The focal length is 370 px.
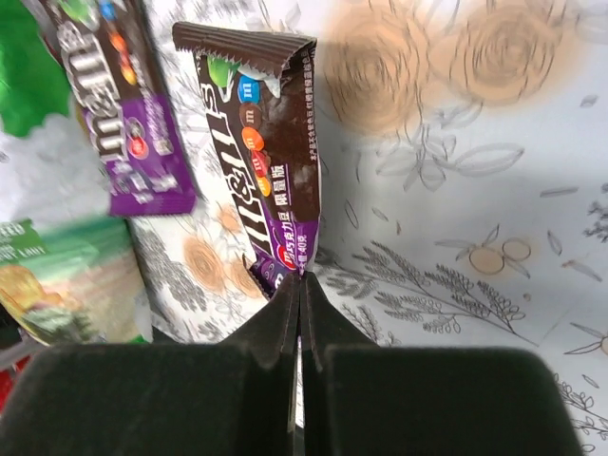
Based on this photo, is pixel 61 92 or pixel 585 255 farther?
pixel 61 92

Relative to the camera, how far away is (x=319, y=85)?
144 millimetres

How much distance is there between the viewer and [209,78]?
0.12m

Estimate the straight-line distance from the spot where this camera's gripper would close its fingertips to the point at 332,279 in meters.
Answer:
0.04

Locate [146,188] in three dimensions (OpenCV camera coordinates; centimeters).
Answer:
(-9.1, -2.5, 21.5)

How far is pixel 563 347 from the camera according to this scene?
128 mm

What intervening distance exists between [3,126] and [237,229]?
0.506 feet

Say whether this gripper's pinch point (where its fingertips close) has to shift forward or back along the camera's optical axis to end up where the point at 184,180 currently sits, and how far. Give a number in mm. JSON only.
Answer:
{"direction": "forward", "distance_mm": 63}

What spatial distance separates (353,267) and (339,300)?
24mm

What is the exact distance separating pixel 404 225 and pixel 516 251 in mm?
40

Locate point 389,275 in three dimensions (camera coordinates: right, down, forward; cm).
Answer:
(3.7, 1.9, 16.1)

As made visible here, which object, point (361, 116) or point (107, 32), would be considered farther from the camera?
point (107, 32)

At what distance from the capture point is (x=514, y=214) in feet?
0.40

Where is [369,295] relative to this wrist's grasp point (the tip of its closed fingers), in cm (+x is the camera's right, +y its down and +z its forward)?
(3.1, 1.0, 2.4)

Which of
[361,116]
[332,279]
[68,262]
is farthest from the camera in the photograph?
[68,262]

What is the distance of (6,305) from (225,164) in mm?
240

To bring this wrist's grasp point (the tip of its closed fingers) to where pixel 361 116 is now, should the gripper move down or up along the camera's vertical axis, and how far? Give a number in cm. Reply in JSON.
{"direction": "up", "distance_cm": 6.2}

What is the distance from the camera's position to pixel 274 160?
0.12 metres

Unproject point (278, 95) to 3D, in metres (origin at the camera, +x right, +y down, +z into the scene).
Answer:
(-0.007, -0.038, 0.104)

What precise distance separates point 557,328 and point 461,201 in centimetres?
5.4

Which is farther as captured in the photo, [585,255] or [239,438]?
[585,255]

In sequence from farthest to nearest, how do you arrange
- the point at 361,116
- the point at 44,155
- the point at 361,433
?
the point at 44,155
the point at 361,116
the point at 361,433

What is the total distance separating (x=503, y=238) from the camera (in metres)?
0.13

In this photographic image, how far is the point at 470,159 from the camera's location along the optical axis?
12.1 centimetres

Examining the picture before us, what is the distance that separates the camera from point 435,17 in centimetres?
11.1

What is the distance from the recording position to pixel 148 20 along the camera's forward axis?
7.34 inches

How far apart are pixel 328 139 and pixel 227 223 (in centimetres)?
9.1
